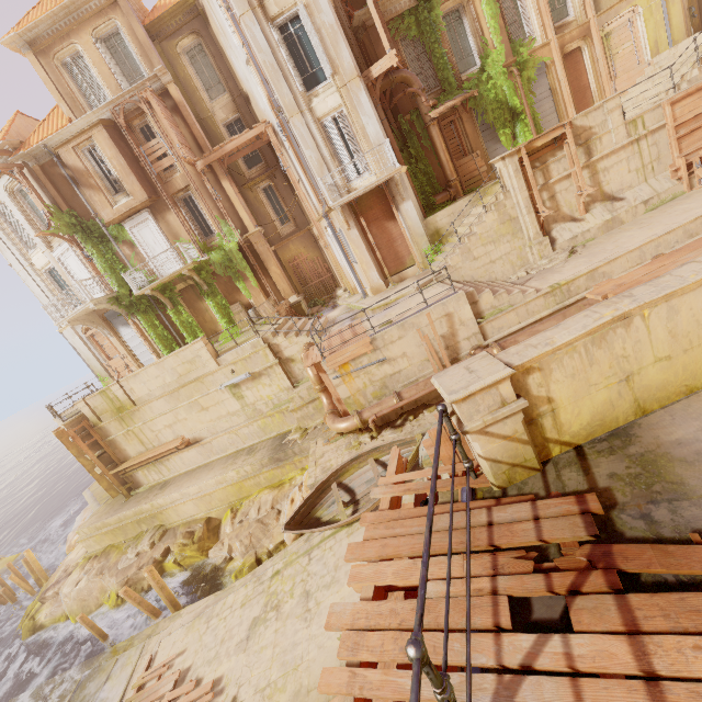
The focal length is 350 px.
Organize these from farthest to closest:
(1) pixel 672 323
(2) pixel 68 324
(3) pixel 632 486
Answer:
(2) pixel 68 324, (1) pixel 672 323, (3) pixel 632 486

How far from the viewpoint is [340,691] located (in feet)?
8.16

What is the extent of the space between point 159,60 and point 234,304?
1214cm

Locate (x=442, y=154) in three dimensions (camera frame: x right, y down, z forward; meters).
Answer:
(4.41, -9.48, 16.91)

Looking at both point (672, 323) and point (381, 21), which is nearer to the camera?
point (672, 323)

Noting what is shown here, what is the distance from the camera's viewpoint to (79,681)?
13.1 metres

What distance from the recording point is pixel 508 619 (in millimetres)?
2393

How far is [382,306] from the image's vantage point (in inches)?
600

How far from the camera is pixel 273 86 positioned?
1454cm

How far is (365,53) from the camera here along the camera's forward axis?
54.7 ft

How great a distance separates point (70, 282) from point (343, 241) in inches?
660

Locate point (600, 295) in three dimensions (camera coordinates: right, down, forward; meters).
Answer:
(2.81, -0.62, 3.95)

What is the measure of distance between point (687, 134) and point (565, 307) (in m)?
8.93

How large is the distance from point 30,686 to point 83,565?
4582 mm

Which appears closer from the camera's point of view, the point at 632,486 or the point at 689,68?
the point at 632,486

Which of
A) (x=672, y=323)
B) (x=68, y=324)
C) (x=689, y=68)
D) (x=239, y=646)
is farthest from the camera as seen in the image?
(x=68, y=324)

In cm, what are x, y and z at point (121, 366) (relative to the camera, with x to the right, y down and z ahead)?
(-1485, 103, 2269)

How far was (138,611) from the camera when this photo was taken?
1588 centimetres

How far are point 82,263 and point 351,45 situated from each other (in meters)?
18.1

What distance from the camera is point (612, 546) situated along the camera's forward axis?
250 centimetres

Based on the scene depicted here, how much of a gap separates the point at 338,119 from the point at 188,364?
41.8 ft

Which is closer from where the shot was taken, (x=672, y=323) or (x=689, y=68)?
(x=672, y=323)

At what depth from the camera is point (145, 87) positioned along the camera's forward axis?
56.9 ft
